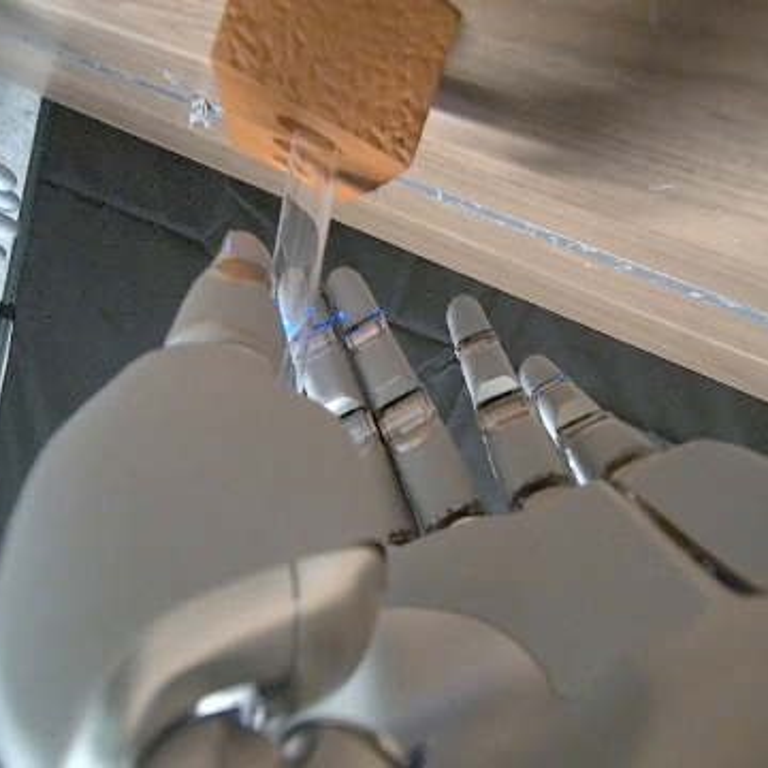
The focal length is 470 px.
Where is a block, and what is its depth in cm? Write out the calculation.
Pixel: (331, 77)
Edges: (222, 101), (432, 101)
Span in pixels = 432 - 222 = 210 px
True span: about 5.6 cm
Depth = focal length * true span / span in pixels = 470 * 5.6 / 210 = 12.5 cm
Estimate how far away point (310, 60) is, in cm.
11.4
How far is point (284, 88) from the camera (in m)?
0.114
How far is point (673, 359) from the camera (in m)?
0.474
